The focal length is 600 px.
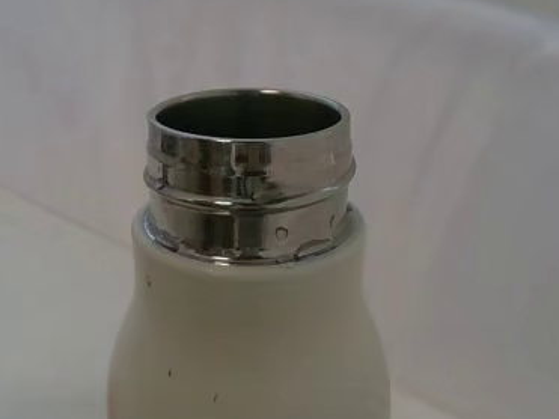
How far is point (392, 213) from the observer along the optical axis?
0.469 meters

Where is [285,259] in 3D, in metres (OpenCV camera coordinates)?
(0.001, 0.009, 0.109)

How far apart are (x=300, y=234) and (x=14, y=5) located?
21.95 inches

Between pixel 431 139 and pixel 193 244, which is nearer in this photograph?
pixel 193 244

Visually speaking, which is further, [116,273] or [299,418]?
[116,273]

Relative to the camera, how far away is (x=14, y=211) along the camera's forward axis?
609 mm

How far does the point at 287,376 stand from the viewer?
114 millimetres

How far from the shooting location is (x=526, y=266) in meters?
0.438

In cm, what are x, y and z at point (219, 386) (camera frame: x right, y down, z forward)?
(-1.2, 3.5, 11.4)

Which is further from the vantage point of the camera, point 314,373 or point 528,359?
point 528,359

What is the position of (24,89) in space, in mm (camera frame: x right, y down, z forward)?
(-255, -121, 582)

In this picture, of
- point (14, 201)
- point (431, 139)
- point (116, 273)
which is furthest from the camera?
point (14, 201)

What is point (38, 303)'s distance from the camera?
1.546 ft

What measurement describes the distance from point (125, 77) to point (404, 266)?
0.956 ft

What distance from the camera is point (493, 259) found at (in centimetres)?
44.6

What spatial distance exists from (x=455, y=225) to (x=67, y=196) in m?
0.380

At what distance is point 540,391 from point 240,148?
43.0cm

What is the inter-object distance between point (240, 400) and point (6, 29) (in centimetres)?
56.9

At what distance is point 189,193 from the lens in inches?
4.24

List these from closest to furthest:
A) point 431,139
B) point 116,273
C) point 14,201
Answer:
1. point 431,139
2. point 116,273
3. point 14,201

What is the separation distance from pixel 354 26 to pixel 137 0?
19.0 centimetres

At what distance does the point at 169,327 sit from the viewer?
11.4 cm

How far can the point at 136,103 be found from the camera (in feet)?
1.748
